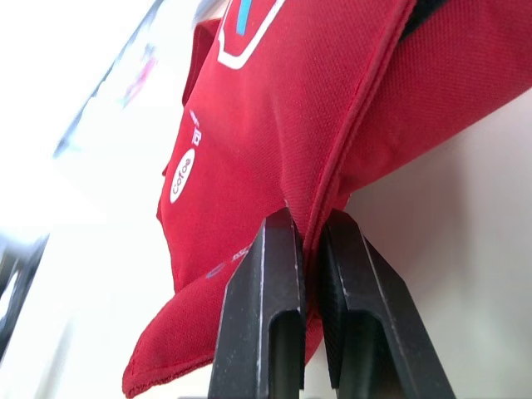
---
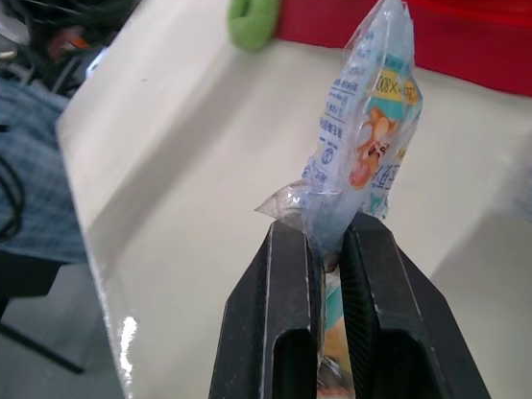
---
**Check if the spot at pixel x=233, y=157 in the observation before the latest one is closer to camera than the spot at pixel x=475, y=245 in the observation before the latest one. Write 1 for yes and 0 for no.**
0

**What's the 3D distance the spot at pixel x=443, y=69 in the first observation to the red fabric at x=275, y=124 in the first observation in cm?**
5.0

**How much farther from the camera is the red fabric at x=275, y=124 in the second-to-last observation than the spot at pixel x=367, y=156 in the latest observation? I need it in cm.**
2.7

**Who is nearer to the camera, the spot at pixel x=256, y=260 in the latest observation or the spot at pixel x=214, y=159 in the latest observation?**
spot at pixel x=256, y=260 in the latest observation

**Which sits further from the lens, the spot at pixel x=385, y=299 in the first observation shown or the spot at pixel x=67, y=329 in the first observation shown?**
spot at pixel x=67, y=329 in the first observation shown

